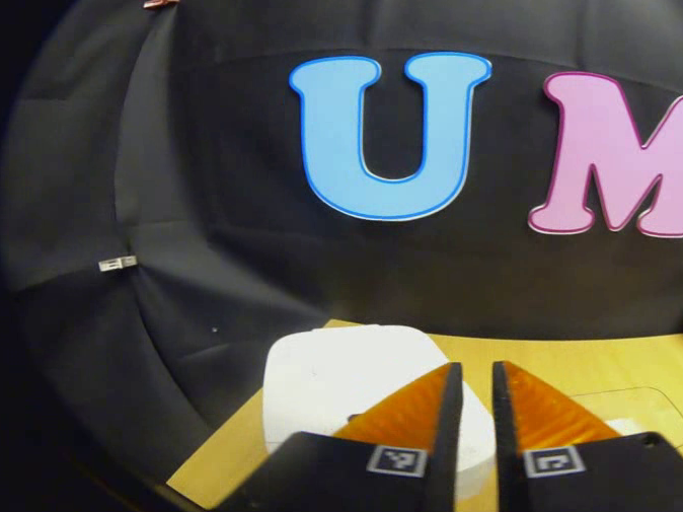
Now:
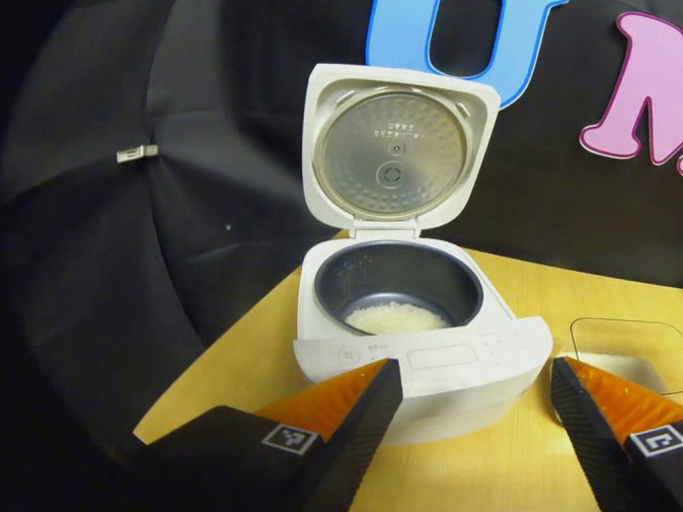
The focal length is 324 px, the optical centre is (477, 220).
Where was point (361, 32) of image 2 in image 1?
[296, 142]
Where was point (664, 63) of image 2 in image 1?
[602, 123]
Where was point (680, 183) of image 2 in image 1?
[645, 240]
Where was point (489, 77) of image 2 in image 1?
[426, 176]
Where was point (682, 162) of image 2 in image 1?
[642, 221]
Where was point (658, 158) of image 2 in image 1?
[615, 224]
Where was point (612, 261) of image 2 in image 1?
[593, 326]
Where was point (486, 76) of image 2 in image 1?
[422, 175]
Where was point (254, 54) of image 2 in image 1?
[206, 164]
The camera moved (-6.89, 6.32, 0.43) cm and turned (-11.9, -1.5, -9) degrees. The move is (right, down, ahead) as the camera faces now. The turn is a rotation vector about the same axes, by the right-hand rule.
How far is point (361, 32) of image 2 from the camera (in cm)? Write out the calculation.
Same point in image 1: (296, 142)
Lens distortion: too large to triangulate
Depth by eye ≈ 44.9 cm
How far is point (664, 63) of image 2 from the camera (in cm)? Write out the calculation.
Same point in image 1: (602, 123)
Lens distortion: too large to triangulate
Depth by eye ≈ 42.1 cm
